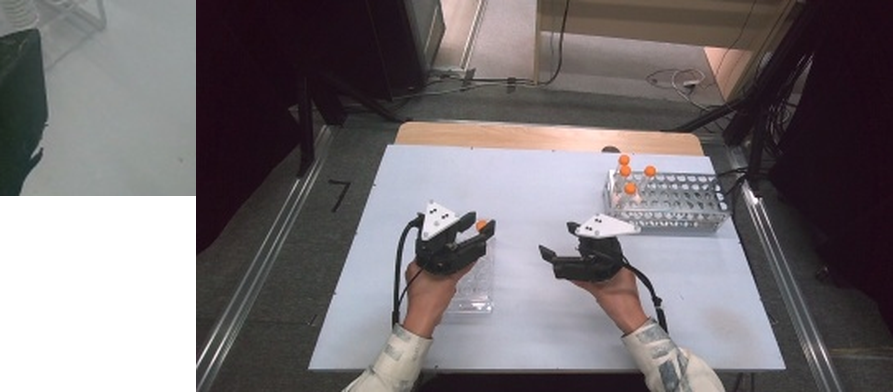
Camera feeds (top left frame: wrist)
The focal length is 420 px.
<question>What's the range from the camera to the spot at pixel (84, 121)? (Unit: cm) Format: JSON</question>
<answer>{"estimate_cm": 21.7}</answer>
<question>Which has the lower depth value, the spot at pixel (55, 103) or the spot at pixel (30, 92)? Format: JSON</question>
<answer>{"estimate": "spot at pixel (30, 92)"}</answer>
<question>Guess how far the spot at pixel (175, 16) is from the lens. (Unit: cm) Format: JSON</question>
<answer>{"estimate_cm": 24.8}</answer>
